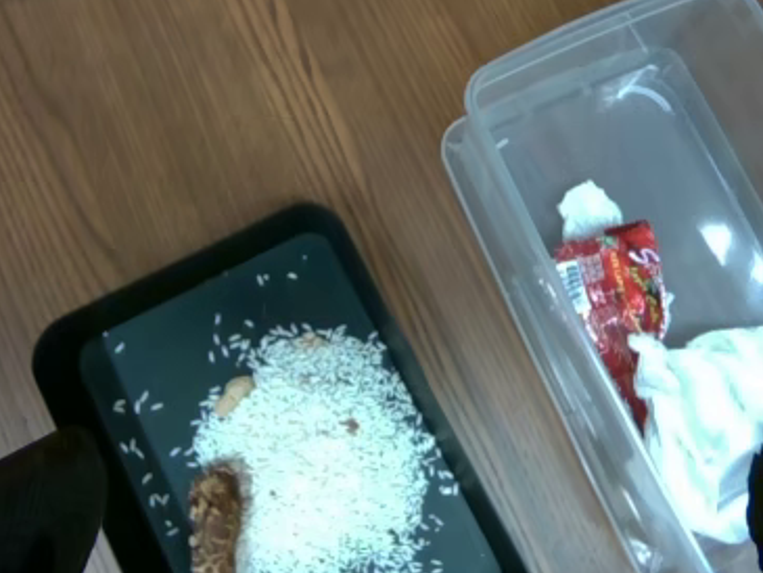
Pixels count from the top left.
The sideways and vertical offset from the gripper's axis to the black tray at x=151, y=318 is 0.169 m left and 0.157 m down.
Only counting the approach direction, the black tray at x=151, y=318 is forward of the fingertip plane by 0.270 m.
